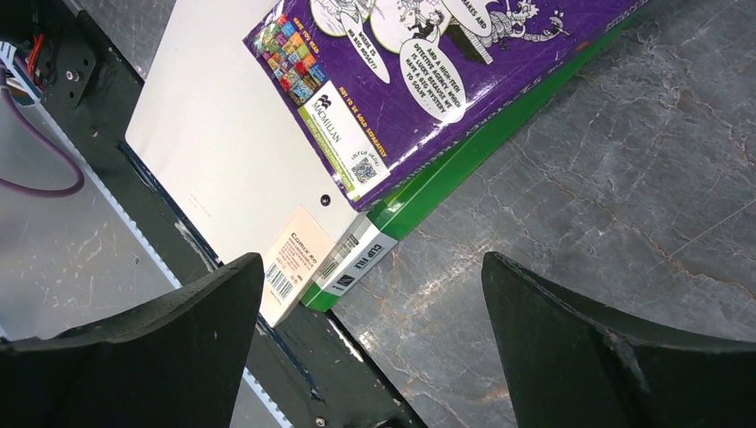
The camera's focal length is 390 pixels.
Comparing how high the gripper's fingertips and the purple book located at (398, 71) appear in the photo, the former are lower.
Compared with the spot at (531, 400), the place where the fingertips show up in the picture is higher.
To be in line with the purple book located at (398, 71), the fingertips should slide 0.5 inches to the right.
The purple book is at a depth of 8.0 inches.
